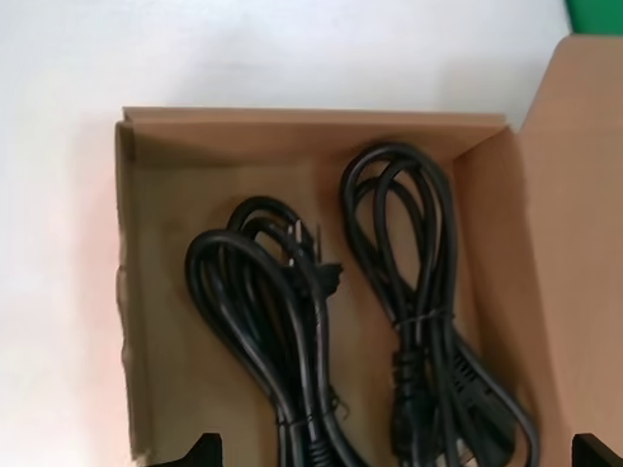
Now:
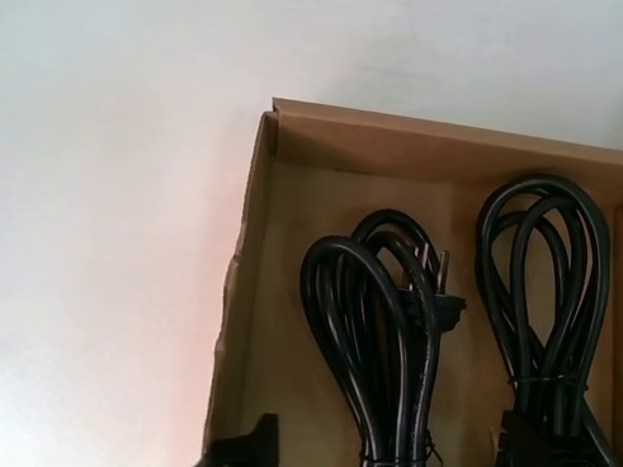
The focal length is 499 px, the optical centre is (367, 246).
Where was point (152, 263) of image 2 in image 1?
[25, 291]
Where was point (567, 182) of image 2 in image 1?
[408, 145]
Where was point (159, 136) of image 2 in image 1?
[1, 161]
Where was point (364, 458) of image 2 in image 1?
[280, 424]
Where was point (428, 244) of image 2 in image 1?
[299, 221]
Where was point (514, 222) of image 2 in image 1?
[371, 188]
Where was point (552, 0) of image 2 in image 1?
out of view
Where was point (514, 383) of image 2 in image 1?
[396, 327]
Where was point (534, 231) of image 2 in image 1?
[389, 192]
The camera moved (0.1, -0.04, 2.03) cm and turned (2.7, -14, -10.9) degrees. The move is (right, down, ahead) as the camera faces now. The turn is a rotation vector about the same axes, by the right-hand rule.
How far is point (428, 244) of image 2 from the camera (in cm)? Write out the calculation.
Same point in image 1: (299, 221)
Lens distortion: small
Corrected for the turn = (299, 221) rotated by (-2.7, 14, 10.9) degrees = (425, 244)
Disparity in x = 425 − 428 = -3 px, too small to triangulate
Estimated depth ≈ 20.4 cm
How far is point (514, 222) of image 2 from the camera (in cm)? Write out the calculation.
Same point in image 1: (371, 188)
Lens distortion: small
Corrected for the turn = (371, 188) rotated by (-2.7, 14, 10.9) degrees = (504, 224)
Disparity in x = 504 − 514 = -10 px
Pixels from centre = 504 − 367 = 137 px
Depth = (focal length × move right − pixels from centre × move ahead) ÷ disparity = (499 × 0.1 − 137 × 2.03) ÷ (-10) = (49.9 − 278.11) ÷ (-10) = -228.21 ÷ (-10) = 22.8 cm
